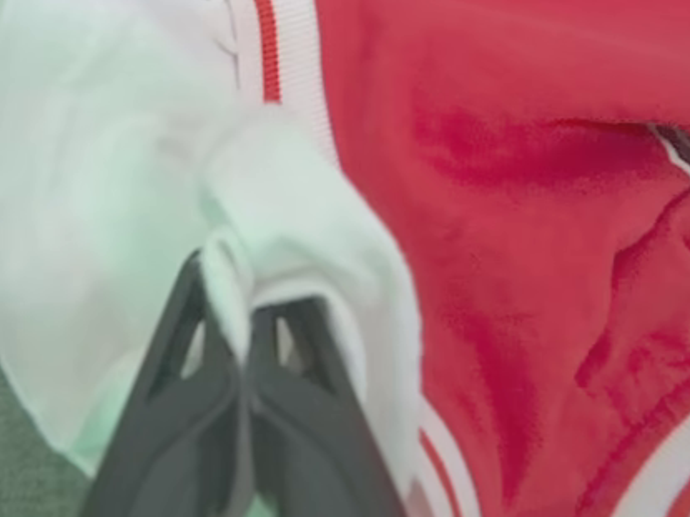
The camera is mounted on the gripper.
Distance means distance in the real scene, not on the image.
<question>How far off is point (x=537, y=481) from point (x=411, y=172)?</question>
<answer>The vector from point (x=411, y=172) to point (x=537, y=481) has a length of 59mm.</answer>
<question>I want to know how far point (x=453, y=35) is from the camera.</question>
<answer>Seen from the camera, point (x=453, y=35) lies at a depth of 148mm.</answer>
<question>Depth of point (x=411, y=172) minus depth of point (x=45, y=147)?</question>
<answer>The camera's distance to point (x=411, y=172) is greater than its distance to point (x=45, y=147) by 29mm.</answer>
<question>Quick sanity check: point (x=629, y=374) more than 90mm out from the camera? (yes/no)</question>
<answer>Yes</answer>
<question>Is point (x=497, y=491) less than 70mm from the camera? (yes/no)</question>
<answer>No</answer>
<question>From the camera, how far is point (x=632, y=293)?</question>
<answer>Relative to the camera, point (x=632, y=293) sits at a depth of 162mm.</answer>
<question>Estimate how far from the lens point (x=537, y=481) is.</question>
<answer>The scene depth at point (x=537, y=481) is 151mm.</answer>
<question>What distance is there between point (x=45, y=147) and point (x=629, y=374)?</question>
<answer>The direct distance between point (x=45, y=147) and point (x=629, y=374) works out to 116mm.</answer>
